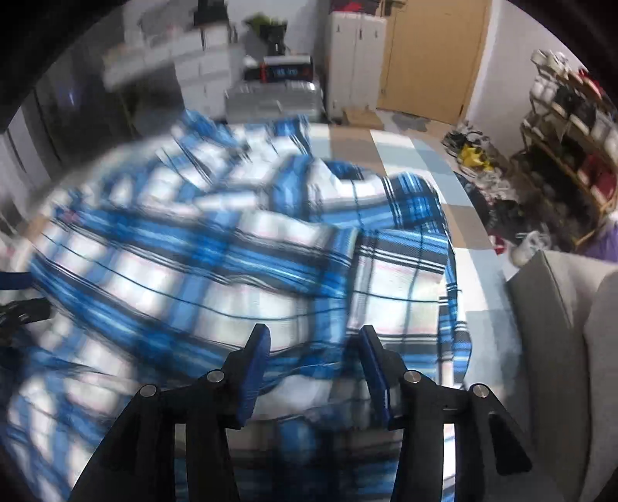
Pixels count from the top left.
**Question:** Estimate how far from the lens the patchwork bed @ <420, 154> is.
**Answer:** About 27.9 centimetres from the camera.

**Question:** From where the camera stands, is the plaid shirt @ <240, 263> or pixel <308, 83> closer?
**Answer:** The closer one is the plaid shirt @ <240, 263>.

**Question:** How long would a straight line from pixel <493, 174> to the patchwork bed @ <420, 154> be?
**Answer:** Somewhere around 101.1 centimetres.

